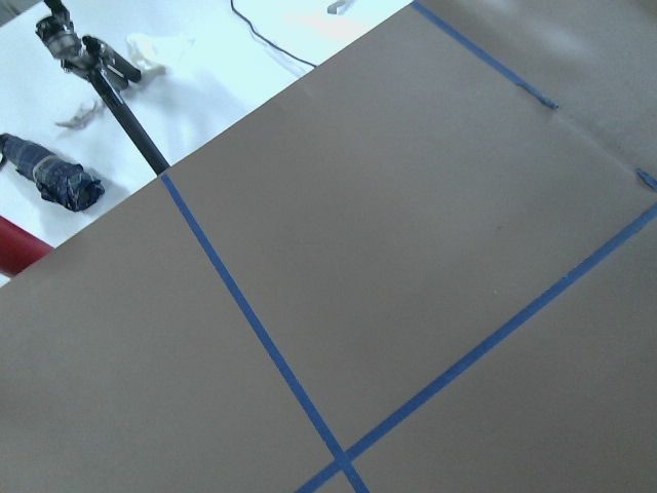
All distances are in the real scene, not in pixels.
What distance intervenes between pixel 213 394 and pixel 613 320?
0.378 metres

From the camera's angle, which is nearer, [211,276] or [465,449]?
[465,449]

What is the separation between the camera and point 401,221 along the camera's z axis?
1.660ft

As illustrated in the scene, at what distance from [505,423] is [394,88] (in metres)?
0.392

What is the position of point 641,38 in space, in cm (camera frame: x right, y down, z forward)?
(35.7, -24.2, 54.3)

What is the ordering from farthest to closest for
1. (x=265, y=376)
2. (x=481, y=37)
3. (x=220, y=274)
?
(x=481, y=37) → (x=220, y=274) → (x=265, y=376)

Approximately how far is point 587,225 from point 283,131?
13.85 inches

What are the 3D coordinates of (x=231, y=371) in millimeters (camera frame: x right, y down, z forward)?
(-97, 121, 474)

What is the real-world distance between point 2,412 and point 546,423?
1.773 feet

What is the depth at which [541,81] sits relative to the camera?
54.5cm

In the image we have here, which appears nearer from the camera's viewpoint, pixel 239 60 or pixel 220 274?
pixel 220 274

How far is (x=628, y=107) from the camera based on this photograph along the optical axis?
1.674 ft

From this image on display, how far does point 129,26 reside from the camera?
92.1 centimetres

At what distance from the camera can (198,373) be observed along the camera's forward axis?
1.575ft

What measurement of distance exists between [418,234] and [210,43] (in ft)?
1.937

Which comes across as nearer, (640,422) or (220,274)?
(640,422)

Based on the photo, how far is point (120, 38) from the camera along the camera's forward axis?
0.911m

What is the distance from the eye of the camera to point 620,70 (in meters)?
0.531

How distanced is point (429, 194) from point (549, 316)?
171 millimetres

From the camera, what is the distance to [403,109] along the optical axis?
0.565m

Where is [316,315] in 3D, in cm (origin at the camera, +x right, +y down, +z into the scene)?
(-1.2, 6.7, 48.1)

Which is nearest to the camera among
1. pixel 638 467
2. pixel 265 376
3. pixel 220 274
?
pixel 638 467

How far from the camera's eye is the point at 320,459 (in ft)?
1.393
